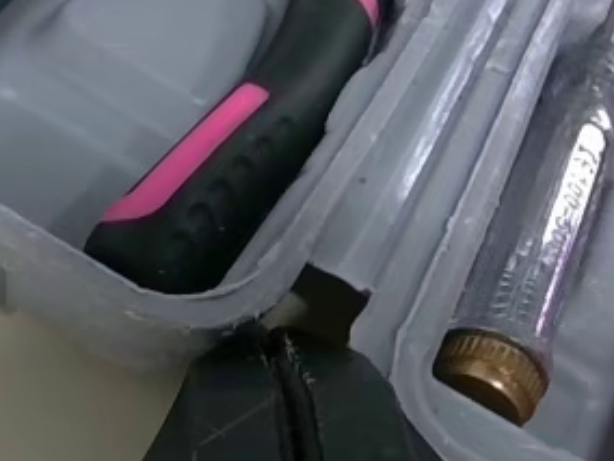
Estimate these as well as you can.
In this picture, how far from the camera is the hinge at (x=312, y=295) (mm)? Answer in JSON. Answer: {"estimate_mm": 95}
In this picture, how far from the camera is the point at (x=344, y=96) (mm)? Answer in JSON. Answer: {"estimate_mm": 114}
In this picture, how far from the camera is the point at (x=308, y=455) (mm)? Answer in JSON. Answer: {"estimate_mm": 74}
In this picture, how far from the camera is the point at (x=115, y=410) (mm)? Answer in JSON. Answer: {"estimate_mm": 90}
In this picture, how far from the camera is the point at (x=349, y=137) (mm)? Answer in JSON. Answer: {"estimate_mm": 107}
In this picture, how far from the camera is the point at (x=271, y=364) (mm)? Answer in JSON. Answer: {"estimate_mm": 91}
